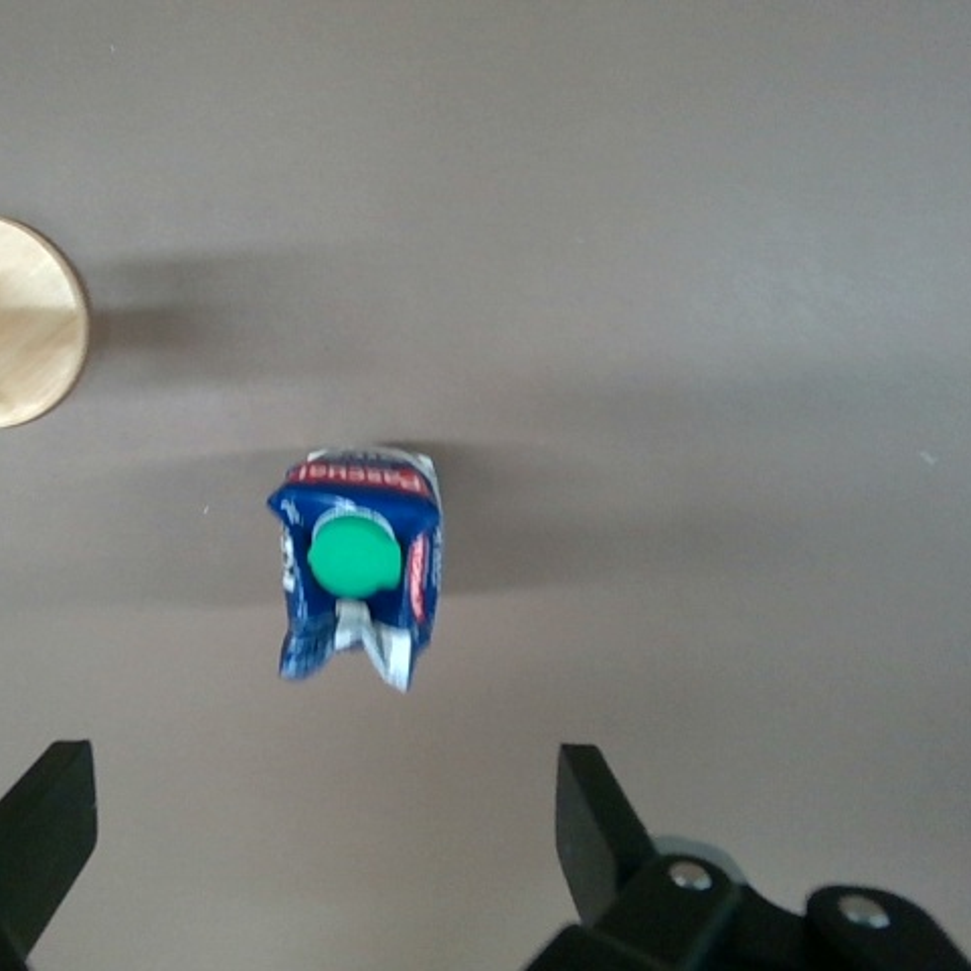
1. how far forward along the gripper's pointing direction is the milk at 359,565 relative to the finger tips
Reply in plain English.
Projected onto the approach axis, the distance from the fingertips to the milk at 359,565 comes to 0.128m.
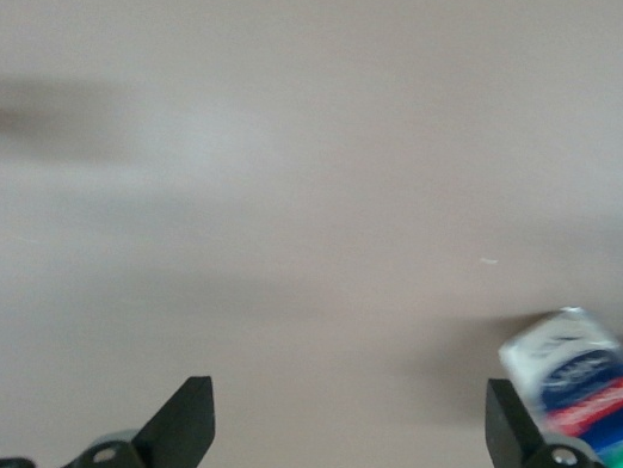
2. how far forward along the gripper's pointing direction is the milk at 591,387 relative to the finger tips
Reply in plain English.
Projected onto the approach axis, the distance from the fingertips to the milk at 591,387 comes to 0.132m.
